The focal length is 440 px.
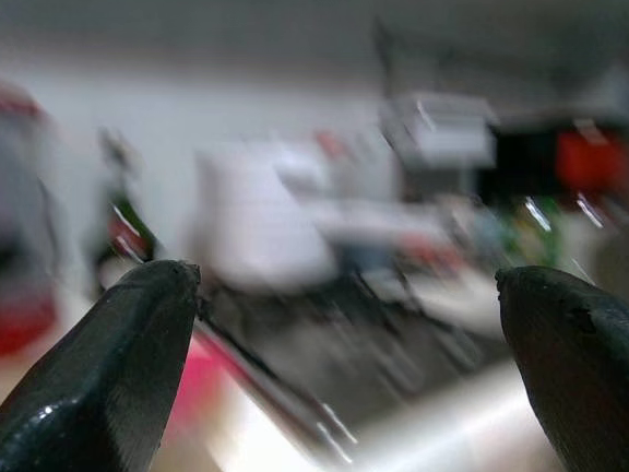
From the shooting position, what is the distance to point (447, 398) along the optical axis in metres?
0.357

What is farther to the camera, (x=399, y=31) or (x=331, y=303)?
(x=399, y=31)

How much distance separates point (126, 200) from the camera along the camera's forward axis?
0.615 m

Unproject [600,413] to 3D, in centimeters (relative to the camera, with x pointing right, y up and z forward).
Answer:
(4.3, -2.7, 6.6)

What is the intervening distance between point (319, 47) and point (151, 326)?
0.879m

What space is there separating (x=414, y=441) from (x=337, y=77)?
74.2 centimetres

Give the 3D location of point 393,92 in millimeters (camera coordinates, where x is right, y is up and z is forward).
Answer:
(170, 312, 950)

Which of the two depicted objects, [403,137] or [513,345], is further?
[403,137]

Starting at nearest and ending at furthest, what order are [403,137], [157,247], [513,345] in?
[513,345]
[157,247]
[403,137]

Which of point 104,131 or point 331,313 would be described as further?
point 104,131

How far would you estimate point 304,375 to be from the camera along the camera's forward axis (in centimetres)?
37.1

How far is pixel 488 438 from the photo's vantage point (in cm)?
32.5

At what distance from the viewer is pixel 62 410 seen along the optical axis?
0.054 meters

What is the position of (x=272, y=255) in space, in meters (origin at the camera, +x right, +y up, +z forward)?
(-0.056, -0.024, 0.569)

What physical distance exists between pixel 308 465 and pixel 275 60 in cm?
73.2

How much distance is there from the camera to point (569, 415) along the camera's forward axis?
0.075 m

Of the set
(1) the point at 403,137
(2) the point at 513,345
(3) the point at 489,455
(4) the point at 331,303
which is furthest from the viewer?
(1) the point at 403,137

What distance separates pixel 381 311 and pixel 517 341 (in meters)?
0.443

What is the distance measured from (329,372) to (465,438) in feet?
0.385

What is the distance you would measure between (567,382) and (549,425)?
1.2cm

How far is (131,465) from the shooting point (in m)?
0.067

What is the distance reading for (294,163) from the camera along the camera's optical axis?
55.7 centimetres

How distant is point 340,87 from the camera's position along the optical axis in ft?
2.915
